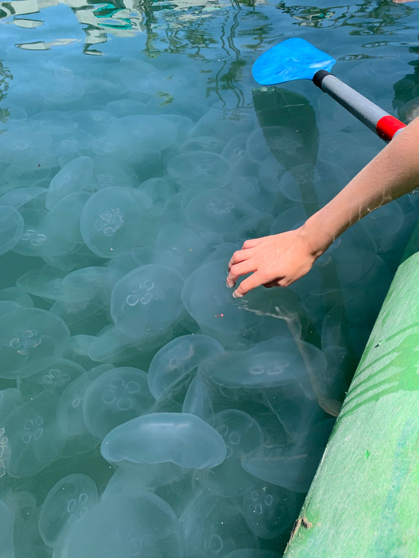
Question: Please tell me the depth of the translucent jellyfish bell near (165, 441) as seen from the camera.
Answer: 1.20 m

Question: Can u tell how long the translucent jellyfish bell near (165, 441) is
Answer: 0.22 m

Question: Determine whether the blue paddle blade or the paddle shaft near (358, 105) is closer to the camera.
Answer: the paddle shaft

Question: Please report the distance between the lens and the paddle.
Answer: 1.83 m

